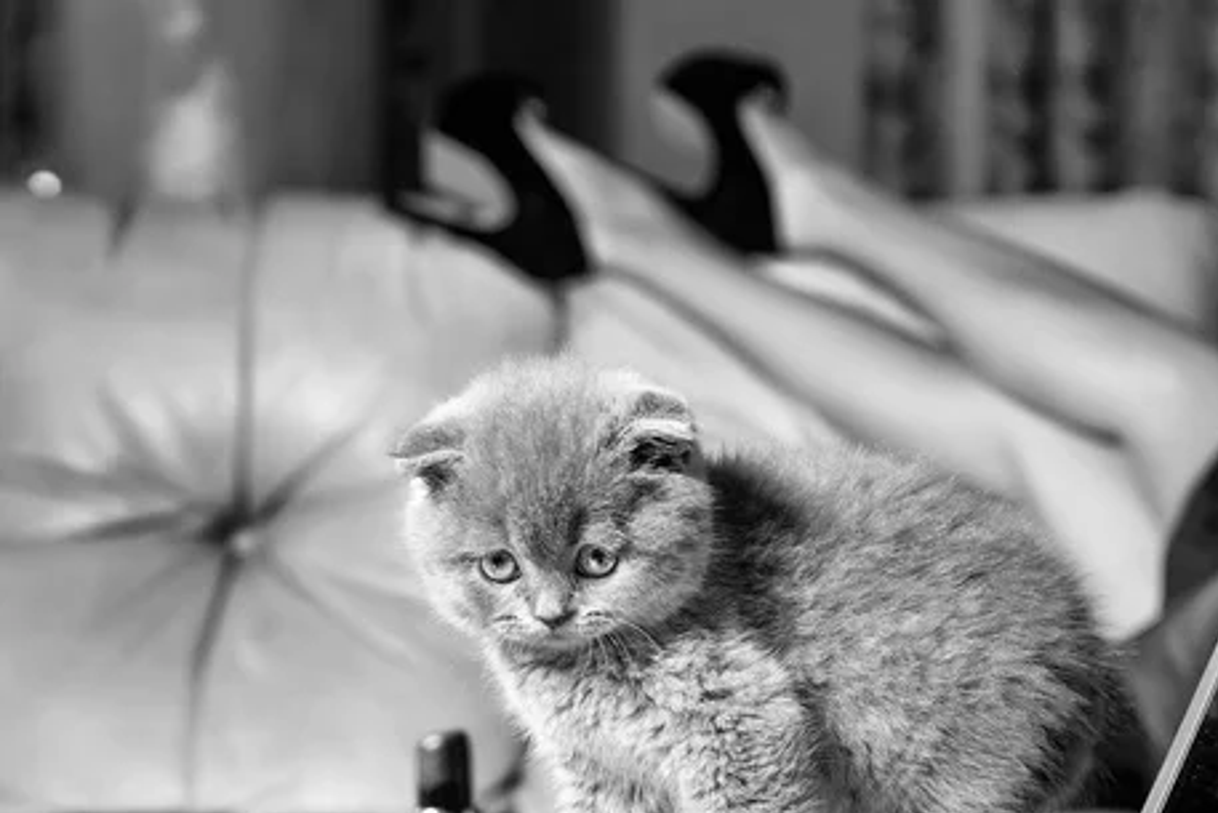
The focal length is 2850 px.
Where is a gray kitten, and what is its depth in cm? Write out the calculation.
Pixel: (752, 651)
Opposite edges: (395, 454), (1078, 795)
Apparent size = sqrt((1078 - 395)^2 + (795 - 454)^2) = 763 px
Physical size: about 20.5 cm
Distance = focal length * physical size / apparent size = 2850 * 20.5 / 763 = 76.6 cm
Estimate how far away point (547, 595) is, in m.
0.726
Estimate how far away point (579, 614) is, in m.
0.730
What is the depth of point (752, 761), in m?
0.742
